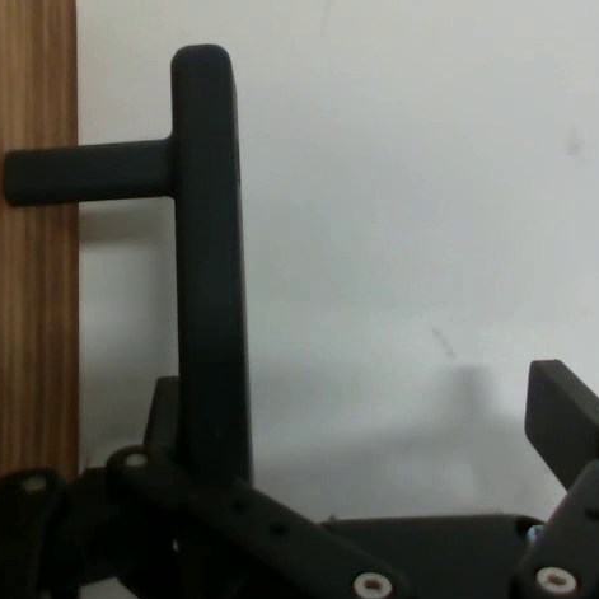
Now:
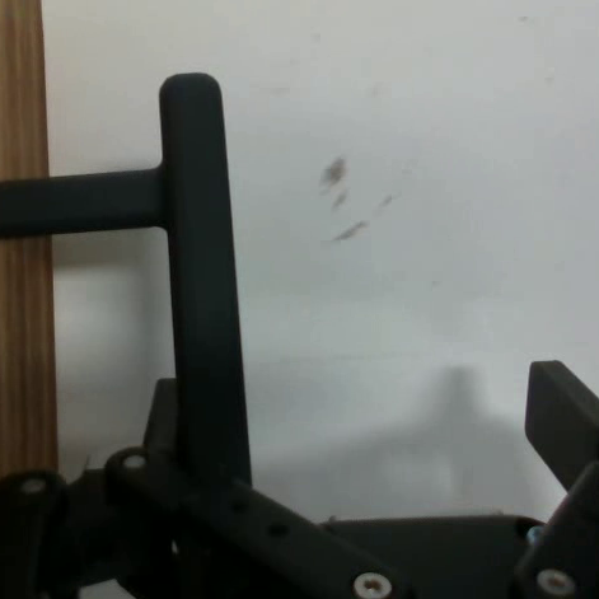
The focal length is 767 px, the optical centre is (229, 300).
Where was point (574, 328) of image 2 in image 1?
out of view
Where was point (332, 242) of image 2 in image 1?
out of view
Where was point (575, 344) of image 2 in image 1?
out of view
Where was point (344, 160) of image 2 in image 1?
out of view
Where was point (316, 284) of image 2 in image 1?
out of view
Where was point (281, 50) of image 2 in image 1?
out of view
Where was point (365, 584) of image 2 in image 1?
on the gripper
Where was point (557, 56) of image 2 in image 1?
out of view
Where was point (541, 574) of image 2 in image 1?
on the gripper
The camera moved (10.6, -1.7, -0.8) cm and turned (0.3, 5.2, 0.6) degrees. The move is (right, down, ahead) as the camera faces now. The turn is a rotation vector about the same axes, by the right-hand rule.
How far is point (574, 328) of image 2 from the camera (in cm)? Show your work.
Match in image 1: out of view, so can't triangulate
Depth ~ 23.3 cm
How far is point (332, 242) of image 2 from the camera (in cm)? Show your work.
Match in image 1: out of view, so can't triangulate
Depth ~ 24.5 cm
